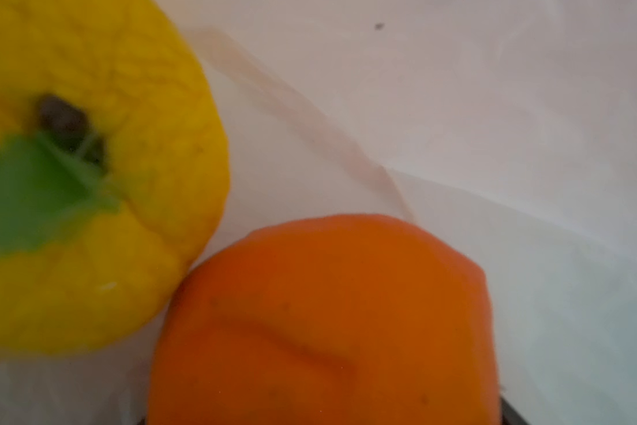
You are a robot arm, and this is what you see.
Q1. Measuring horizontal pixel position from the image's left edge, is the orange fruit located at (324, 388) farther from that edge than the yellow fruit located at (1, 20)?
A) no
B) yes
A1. B

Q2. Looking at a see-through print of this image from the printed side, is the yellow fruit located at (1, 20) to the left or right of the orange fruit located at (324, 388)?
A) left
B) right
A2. A

